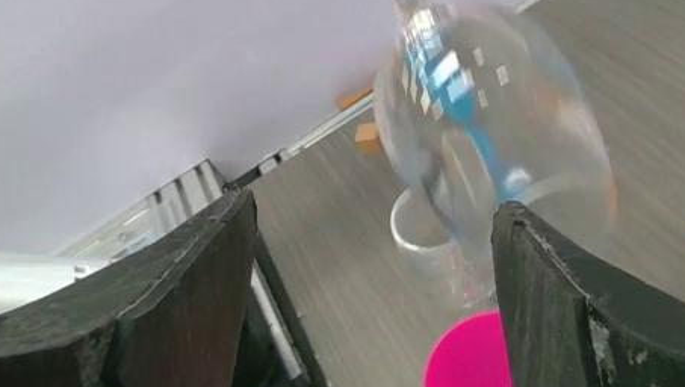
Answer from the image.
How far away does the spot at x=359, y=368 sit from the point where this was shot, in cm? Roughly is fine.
Roughly 58 centimetres.
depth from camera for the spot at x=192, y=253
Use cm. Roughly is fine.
Roughly 11 centimetres.
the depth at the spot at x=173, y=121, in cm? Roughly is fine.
Roughly 79 centimetres.
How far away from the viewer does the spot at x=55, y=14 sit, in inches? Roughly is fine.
Roughly 26 inches.
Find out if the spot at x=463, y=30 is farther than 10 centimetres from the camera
Yes.
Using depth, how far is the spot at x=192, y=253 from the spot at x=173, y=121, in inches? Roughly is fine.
Roughly 28 inches.
